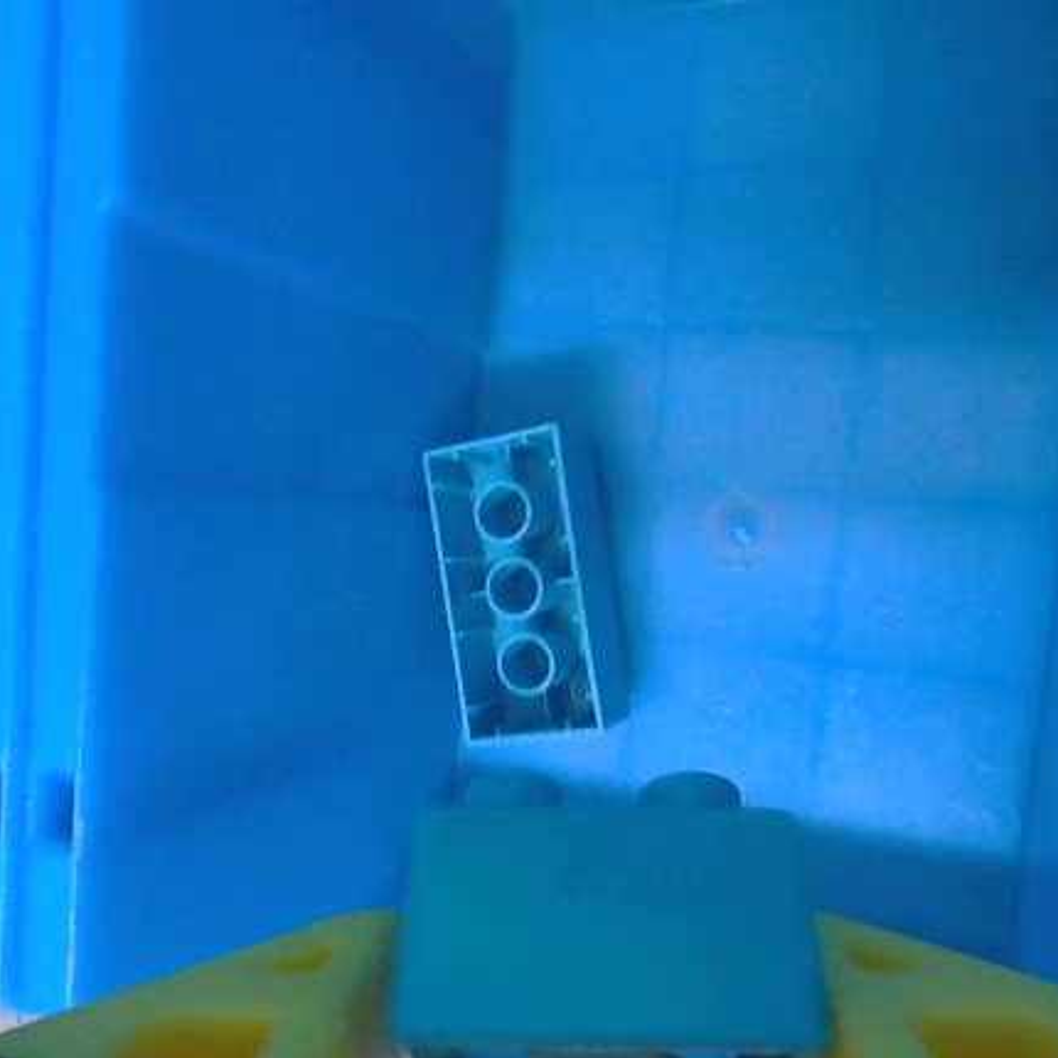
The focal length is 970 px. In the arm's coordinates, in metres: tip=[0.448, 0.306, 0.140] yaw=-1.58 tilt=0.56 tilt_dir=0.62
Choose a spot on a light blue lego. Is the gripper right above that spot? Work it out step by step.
Light blue lego: at (515, 505)
Spot straight below the gripper: (586, 958)
Gap right in the image ≈ -0.054 m
Gap up in the image ≈ 0.055 m
Image right, in the arm's axes = (cos(yaw), sin(yaw)) = (cos(-1.58), sin(-1.58)) = (-0.009, -1.000)
Image up, in the arm's axes = (-sin(yaw), cos(yaw)) = (1.000, -0.009)
Move = gap right × image right + gap up × image up = -0.054 × (-0.009, -1.000) + 0.055 × (1.000, -0.009) = (0.055, 0.054) m
Target = tip + move = (0.448, 0.306) + (0.055, 0.054) = (0.503, 0.360) m
Distance to move = √(0.055² + 0.054²) = 0.077 m
Lined up (within 0.02 m)? 0.077 ≥ 0.02, so no
